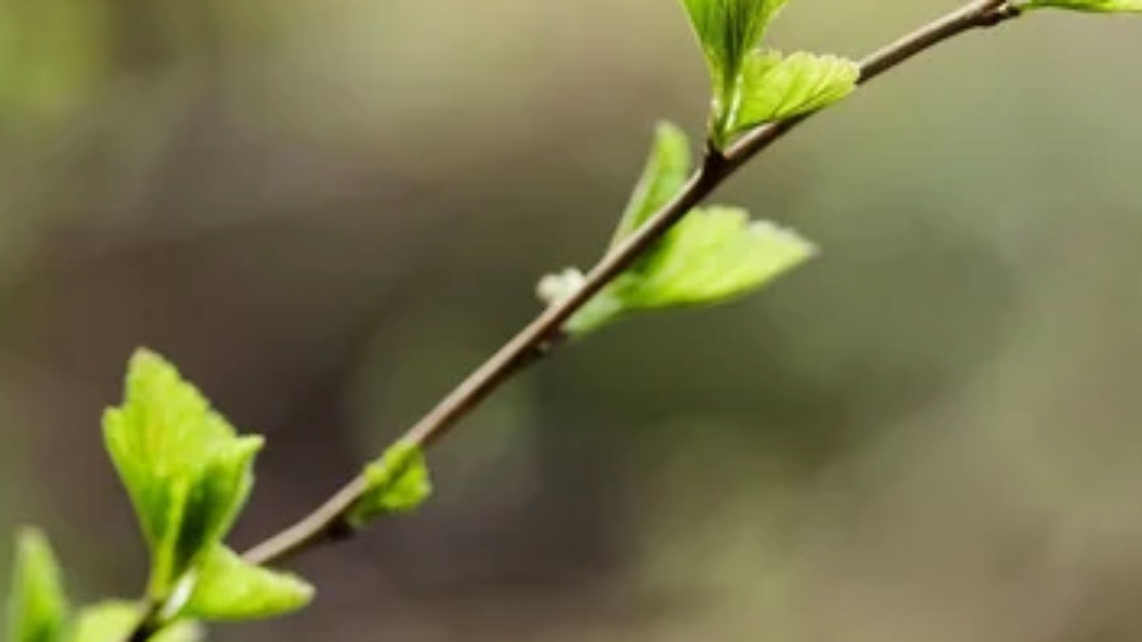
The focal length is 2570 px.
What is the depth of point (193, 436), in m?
0.200
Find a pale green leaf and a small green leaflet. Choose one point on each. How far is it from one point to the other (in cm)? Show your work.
Pale green leaf: pixel (176, 465), depth ≈ 20.0 cm
Small green leaflet: pixel (682, 251), depth ≈ 20.5 cm
Offset in the image plane ≈ 4.2 cm
Depth offset = 20.5 - 20.0 = 0.5 cm
Distance = √(offset in the image plane² + depth offset²) = √(4.2² + 0.5²) = 4.2 cm
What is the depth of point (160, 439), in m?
0.200
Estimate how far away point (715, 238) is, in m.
0.204
